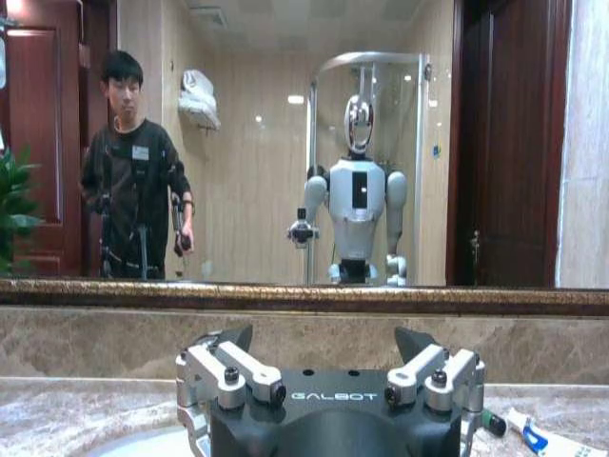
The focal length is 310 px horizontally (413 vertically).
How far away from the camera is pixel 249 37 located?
291.7cm

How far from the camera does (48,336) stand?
70.6 centimetres

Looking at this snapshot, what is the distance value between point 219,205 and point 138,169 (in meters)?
1.560

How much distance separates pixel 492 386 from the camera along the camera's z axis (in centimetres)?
75.2

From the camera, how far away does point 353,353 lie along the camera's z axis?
0.741 metres

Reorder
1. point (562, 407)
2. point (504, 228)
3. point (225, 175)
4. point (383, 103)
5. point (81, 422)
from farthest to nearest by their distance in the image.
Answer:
point (225, 175), point (383, 103), point (504, 228), point (562, 407), point (81, 422)

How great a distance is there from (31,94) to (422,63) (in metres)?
2.582

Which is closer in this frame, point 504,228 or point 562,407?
point 562,407

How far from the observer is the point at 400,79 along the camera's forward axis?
2.423 meters

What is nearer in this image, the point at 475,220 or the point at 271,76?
the point at 475,220

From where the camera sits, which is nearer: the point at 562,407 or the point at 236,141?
the point at 562,407

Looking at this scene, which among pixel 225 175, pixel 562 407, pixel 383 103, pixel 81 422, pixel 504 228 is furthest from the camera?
pixel 225 175

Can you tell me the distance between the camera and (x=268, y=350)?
73.2cm

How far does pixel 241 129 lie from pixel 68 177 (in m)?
1.489

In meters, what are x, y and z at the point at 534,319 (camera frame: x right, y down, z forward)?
(0.545, 0.159, 0.759)

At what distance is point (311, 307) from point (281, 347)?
10.1cm

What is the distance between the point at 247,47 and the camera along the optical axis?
2.997 meters

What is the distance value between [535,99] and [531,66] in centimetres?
12.7

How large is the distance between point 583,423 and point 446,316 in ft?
0.948

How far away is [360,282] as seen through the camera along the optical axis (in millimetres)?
836

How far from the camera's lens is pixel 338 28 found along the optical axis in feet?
9.187

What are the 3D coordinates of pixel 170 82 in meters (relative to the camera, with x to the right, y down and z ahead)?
(-0.976, -0.788, 2.176)

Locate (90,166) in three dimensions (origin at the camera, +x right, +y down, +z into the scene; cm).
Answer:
(-102.1, -23.2, 144.4)
